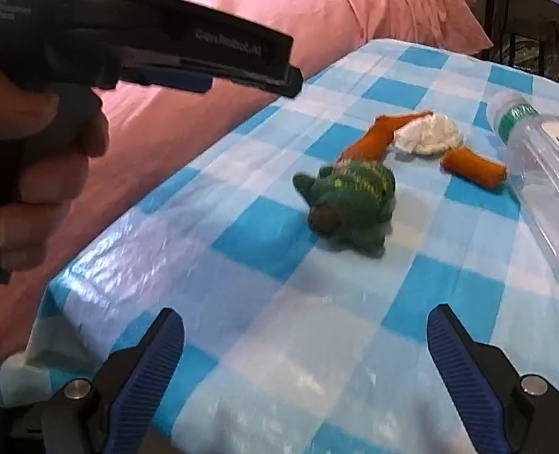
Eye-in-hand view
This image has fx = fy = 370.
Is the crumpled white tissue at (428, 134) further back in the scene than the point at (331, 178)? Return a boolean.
True
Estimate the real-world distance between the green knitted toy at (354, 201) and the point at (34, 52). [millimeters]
173 mm.
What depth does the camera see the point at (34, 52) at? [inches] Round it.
3 in.
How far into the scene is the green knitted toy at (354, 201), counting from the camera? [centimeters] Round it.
21 cm.
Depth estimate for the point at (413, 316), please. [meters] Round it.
0.18 m.
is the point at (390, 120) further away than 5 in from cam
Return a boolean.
True
